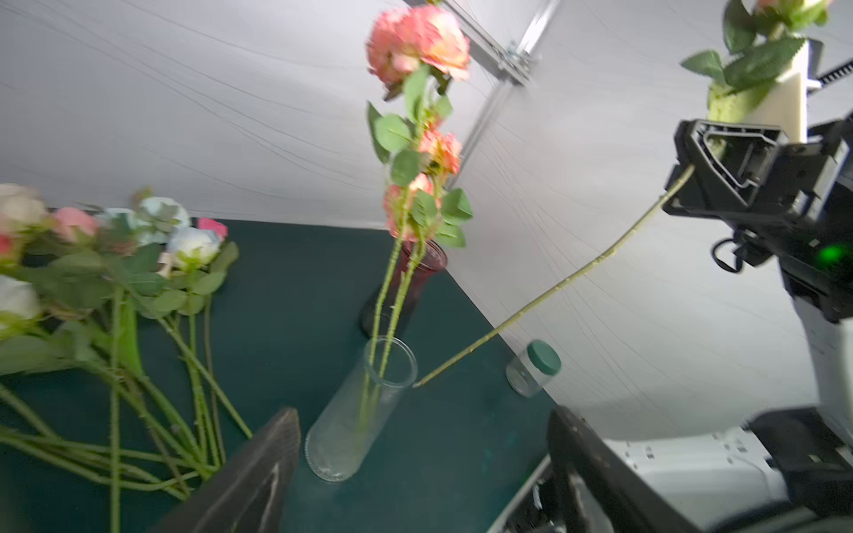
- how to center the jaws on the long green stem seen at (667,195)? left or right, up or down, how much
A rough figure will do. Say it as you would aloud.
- right twenty-two centimetres, then up one centimetre
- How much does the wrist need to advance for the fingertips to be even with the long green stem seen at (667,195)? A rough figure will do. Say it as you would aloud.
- twenty centimetres
